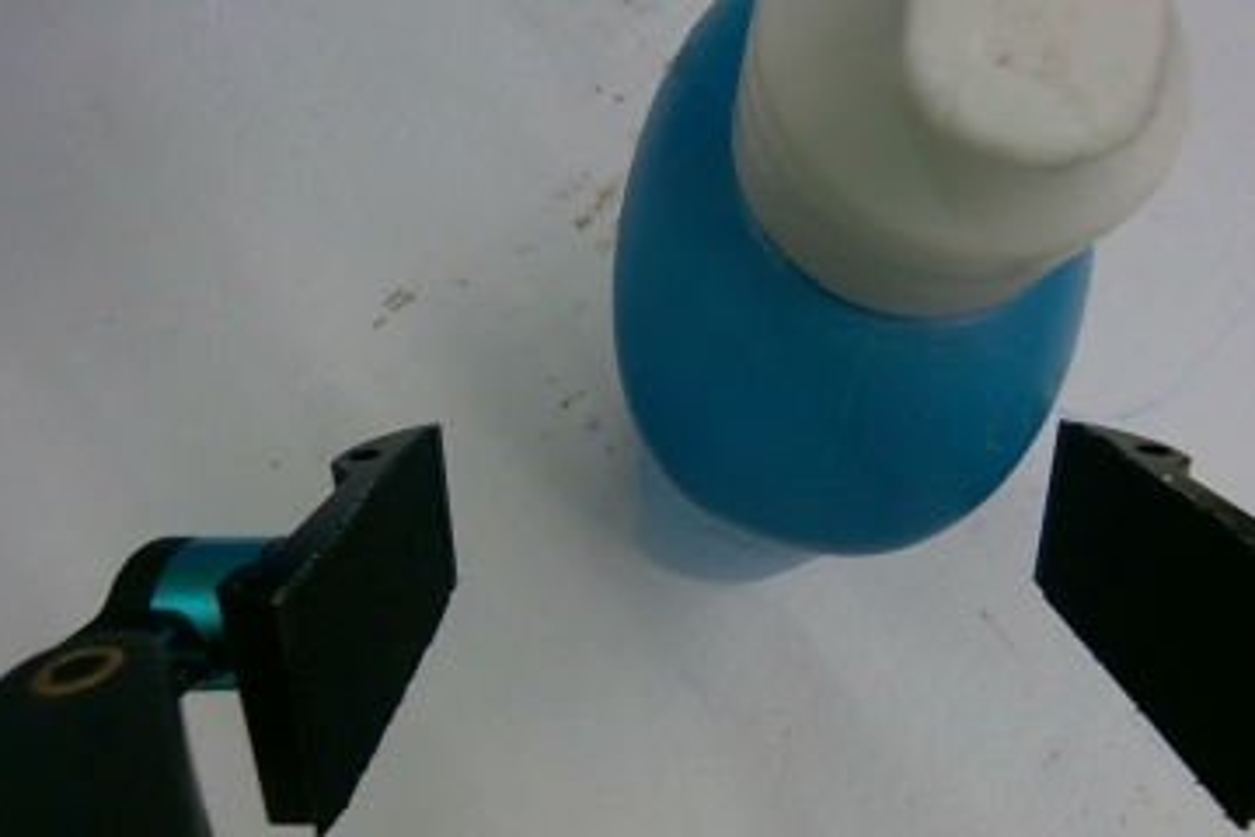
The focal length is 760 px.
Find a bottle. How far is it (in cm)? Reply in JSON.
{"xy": [897, 151], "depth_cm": 4.9}
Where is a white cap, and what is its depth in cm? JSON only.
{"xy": [960, 127], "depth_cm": 4.5}
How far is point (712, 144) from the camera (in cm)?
7.3
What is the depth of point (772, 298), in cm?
7.0
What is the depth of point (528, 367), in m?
0.243
